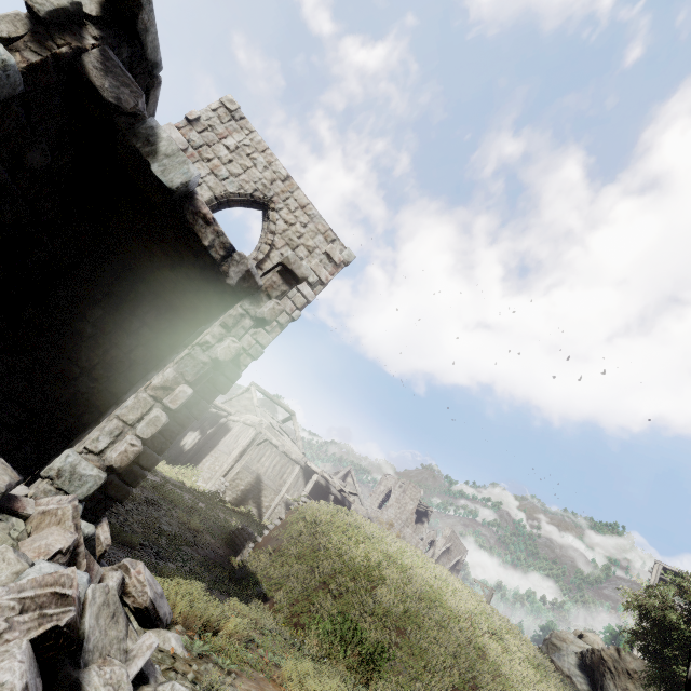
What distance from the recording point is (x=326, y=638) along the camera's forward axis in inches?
235

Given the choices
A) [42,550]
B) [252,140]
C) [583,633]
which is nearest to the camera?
[42,550]

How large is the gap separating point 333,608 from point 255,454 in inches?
695

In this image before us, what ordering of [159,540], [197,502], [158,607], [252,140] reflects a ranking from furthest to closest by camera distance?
[197,502]
[252,140]
[159,540]
[158,607]

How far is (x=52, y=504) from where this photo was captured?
124 inches

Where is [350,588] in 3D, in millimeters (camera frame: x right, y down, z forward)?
(113, 5687, 8070)

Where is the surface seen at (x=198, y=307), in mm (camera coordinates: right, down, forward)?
(-3028, -787, 7098)

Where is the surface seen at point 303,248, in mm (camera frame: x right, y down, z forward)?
(-1328, -3087, 11039)

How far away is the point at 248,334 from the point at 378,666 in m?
7.81

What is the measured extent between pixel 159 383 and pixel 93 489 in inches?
55.0

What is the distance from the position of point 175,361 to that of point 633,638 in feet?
59.7

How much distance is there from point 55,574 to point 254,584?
28.7 ft

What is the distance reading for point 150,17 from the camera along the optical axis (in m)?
3.60

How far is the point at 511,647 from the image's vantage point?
868 cm

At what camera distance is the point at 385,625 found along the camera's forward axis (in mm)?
7105

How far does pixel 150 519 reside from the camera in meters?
11.1

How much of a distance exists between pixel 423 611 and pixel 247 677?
523 cm

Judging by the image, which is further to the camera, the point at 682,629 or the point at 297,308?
the point at 682,629

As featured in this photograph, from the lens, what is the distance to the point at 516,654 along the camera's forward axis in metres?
8.88

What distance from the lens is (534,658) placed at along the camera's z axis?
945 cm

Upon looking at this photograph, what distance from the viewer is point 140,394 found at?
455 centimetres
